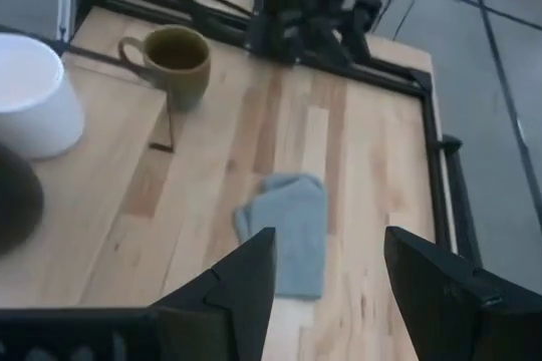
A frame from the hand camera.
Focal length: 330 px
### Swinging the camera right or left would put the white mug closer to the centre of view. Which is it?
left

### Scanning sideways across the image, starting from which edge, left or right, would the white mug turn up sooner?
left

